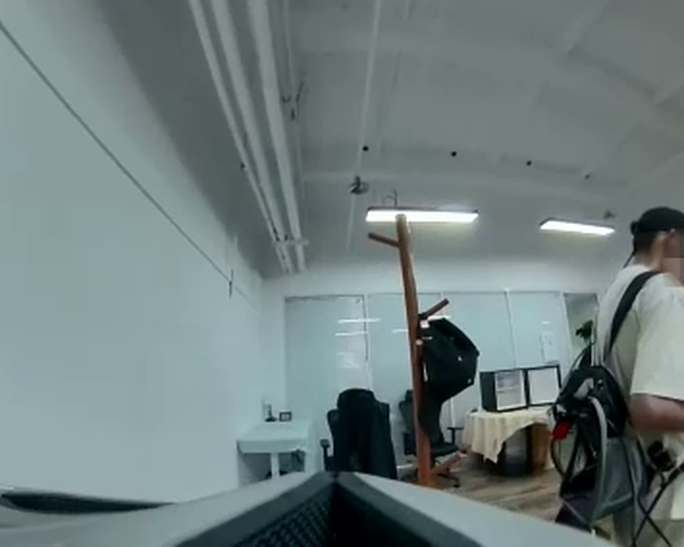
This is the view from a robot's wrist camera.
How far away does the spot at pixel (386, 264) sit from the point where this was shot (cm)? 390.4
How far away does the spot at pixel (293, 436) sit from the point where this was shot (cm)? 222.8
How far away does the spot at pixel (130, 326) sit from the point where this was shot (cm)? 102.1
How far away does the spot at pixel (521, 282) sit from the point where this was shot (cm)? 387.7
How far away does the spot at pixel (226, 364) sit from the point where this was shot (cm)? 207.0
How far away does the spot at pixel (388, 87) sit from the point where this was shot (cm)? 246.5
